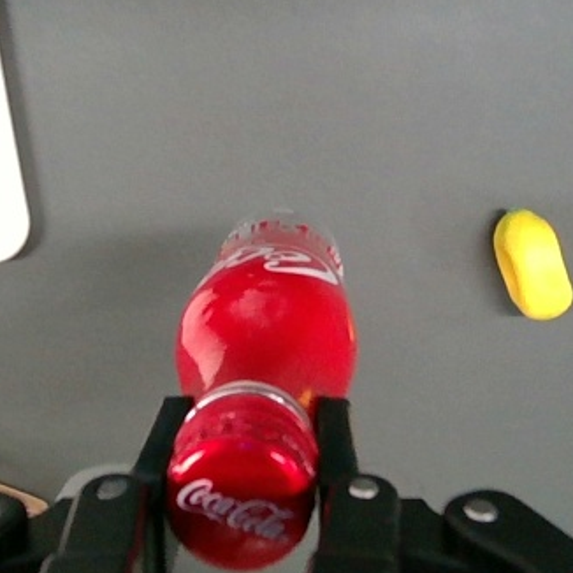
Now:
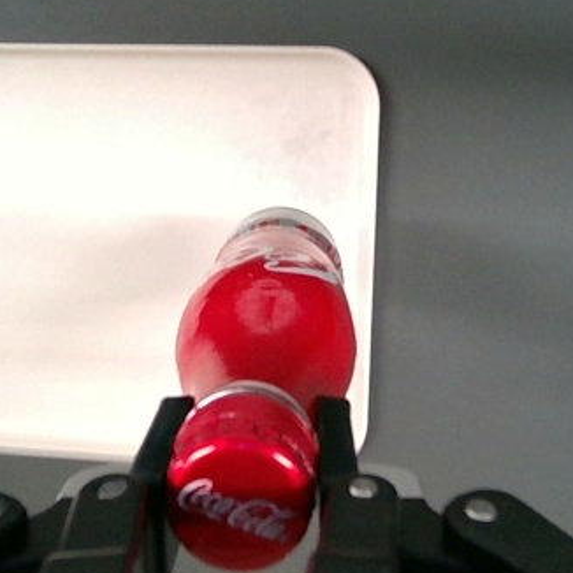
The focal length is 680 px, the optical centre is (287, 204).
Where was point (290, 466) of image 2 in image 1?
moved
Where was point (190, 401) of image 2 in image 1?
on the gripper
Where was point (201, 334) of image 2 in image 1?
moved
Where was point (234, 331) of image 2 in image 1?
moved
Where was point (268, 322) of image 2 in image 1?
moved
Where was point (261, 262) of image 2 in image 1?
moved
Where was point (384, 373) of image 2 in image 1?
[36, 173]
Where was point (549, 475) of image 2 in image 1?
[184, 240]
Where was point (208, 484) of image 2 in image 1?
moved
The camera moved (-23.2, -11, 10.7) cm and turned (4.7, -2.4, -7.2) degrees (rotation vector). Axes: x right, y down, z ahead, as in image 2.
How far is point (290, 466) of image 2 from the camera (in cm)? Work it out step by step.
Same point in image 1: it moved, so can't triangulate
Depth by eye ≈ 11.5 cm
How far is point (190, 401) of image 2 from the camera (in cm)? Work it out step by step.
Same point in image 1: it moves with the camera, so can't triangulate
Depth by eye ≈ 14.4 cm
